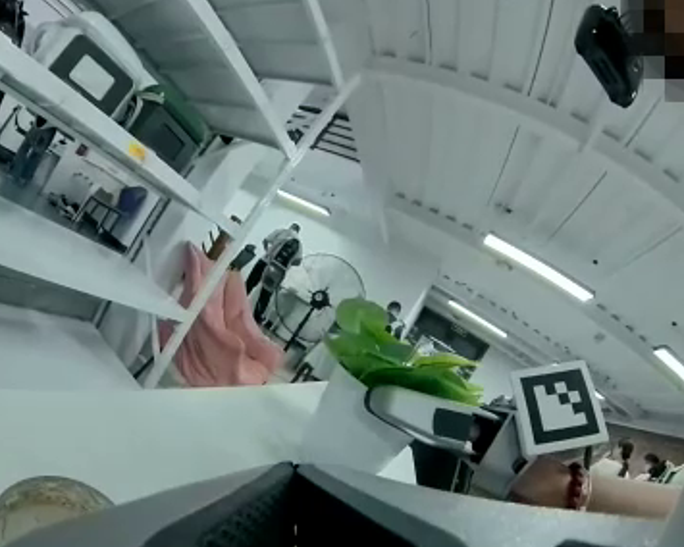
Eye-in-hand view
Looking at this photo, what's the depth of pixel (345, 153) in feet? Roughly is fine. Leave out the unit. 14
Estimate the distance from the camera to pixel (116, 361). [feet] Roughly is fine. Leave out the unit. 4
So how far away from us is pixel (220, 305) in this picture in feet? Roughly is fine. Leave out the unit. 6
How do pixel (228, 183) and pixel (131, 461) compare, which is closer to the camera? pixel (131, 461)
how far away is pixel (345, 153) from pixel (116, 361)
[feet] Roughly is fine. Leave out the unit. 13
Does pixel (176, 120) fall at a range of less than 4 ft from the camera? yes
